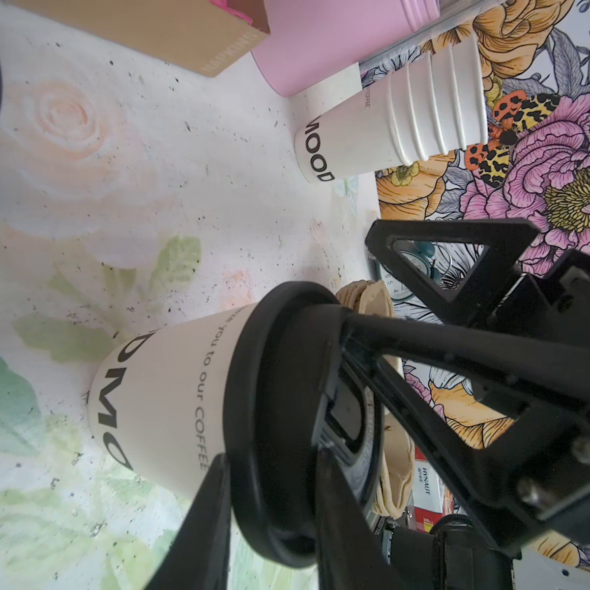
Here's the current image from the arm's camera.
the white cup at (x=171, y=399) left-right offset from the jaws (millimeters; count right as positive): -35
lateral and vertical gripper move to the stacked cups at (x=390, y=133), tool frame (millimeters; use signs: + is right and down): (108, -67)
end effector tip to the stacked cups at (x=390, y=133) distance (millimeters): 305
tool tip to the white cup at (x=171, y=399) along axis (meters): 0.021
